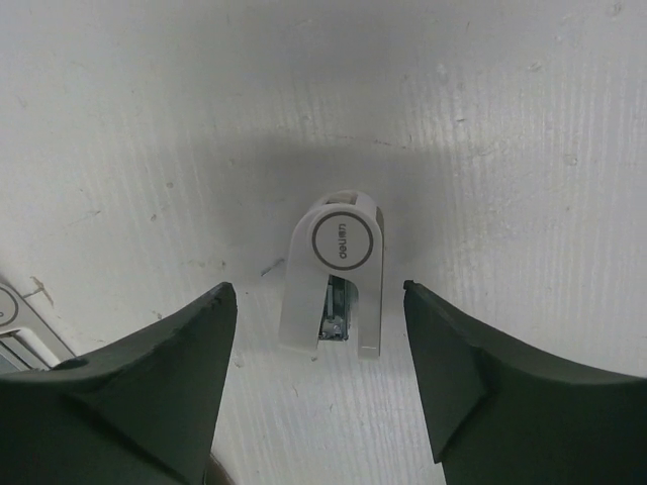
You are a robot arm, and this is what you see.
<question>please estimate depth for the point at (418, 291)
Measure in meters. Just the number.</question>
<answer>0.134</answer>
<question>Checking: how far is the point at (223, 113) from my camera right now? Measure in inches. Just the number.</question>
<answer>5.9</answer>
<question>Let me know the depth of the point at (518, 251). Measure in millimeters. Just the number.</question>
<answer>156</answer>
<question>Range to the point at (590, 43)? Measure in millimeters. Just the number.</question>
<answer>132</answer>
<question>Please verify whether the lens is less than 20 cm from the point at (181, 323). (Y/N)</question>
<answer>Y</answer>
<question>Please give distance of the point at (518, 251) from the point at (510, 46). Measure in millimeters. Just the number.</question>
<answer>75</answer>
